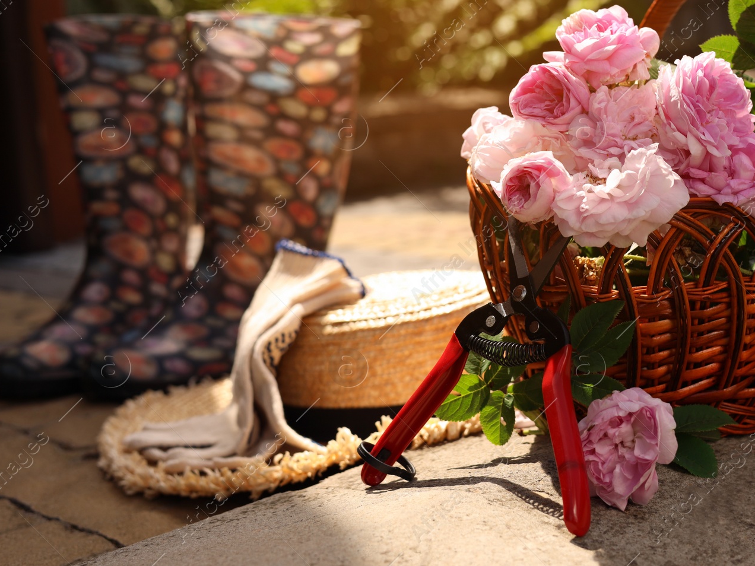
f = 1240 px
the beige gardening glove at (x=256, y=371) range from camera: 95 cm
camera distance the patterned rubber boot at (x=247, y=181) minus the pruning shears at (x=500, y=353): 46 cm
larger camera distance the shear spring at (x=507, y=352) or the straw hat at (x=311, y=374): the straw hat
